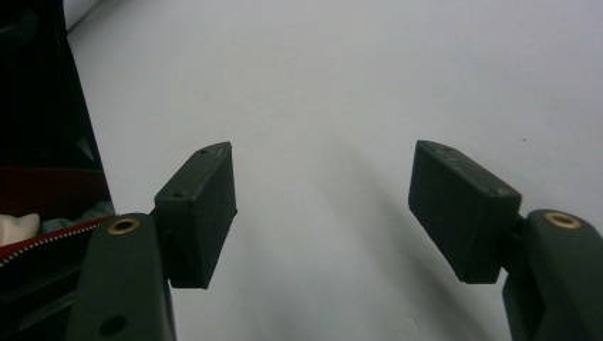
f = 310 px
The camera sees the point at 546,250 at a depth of 60 mm.
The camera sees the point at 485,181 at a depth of 76 mm.
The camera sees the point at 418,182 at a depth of 101 mm.
